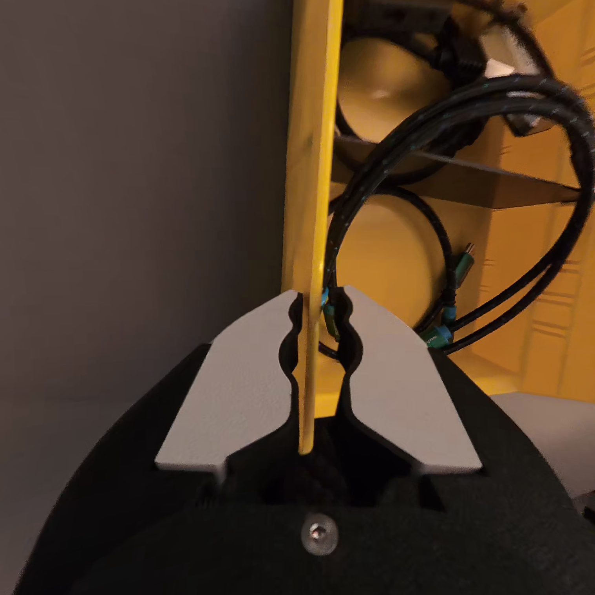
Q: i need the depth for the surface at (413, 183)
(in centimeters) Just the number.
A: 20.8
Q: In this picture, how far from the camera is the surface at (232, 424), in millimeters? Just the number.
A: 71
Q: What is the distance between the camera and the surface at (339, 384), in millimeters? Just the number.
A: 215
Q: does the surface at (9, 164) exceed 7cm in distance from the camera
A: yes
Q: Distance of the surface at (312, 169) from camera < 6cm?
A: no
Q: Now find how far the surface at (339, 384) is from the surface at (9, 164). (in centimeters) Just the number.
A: 22.0
